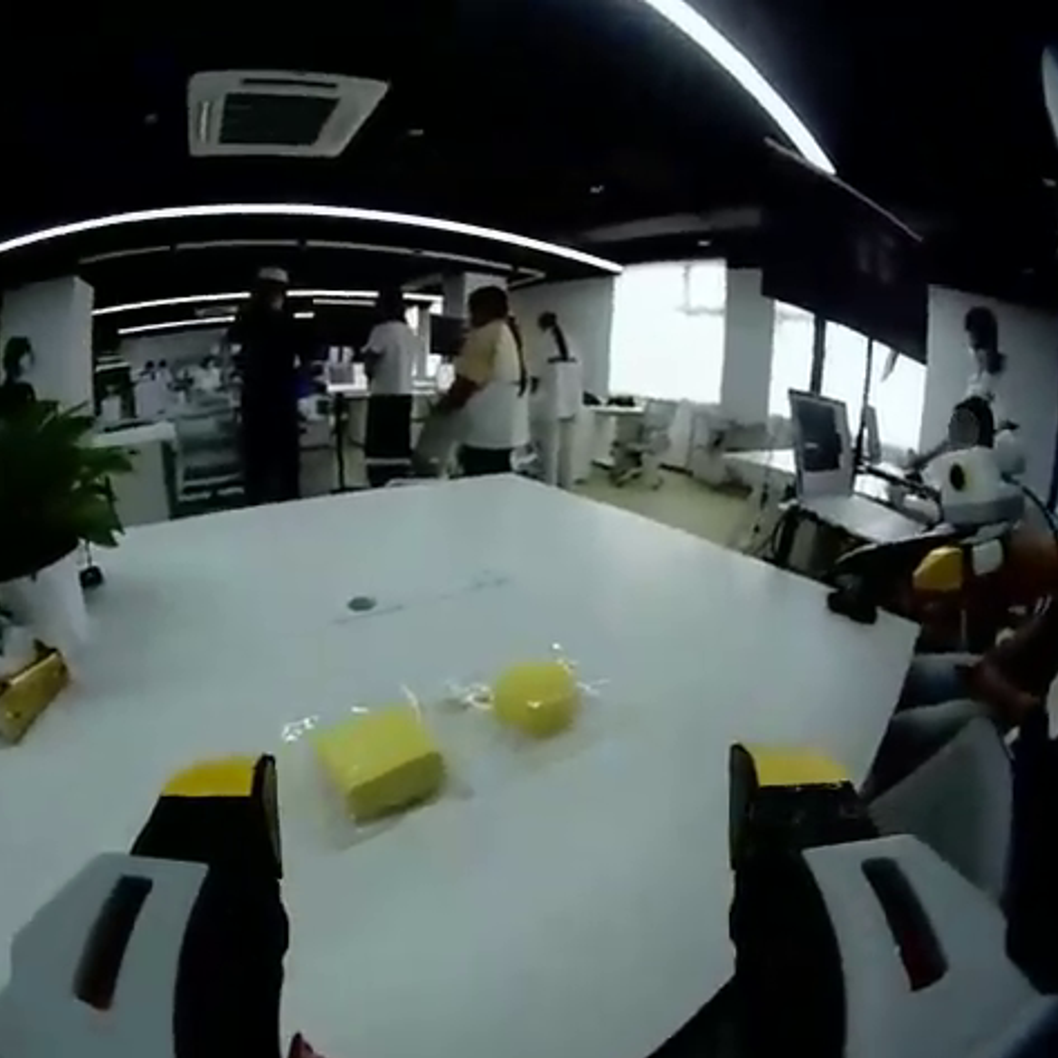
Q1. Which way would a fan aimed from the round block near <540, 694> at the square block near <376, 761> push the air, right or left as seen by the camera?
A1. left

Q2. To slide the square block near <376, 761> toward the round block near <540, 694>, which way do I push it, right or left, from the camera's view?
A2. right

